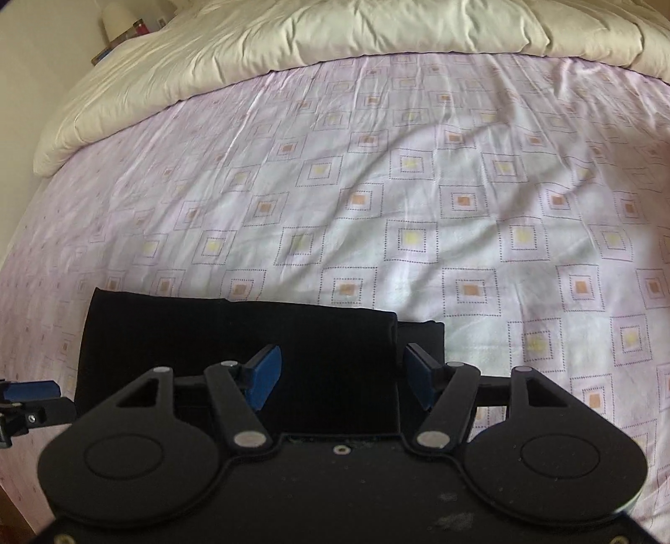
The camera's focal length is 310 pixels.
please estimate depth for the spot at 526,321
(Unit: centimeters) Around 17.9 centimeters.
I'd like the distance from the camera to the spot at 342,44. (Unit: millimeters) Around 362 millimeters.
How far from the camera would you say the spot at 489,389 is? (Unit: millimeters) Around 81 millimeters.
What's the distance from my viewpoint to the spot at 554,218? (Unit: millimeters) Around 205 millimeters.
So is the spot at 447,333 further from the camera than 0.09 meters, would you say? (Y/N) Y.
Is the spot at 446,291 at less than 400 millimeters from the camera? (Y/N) Y.
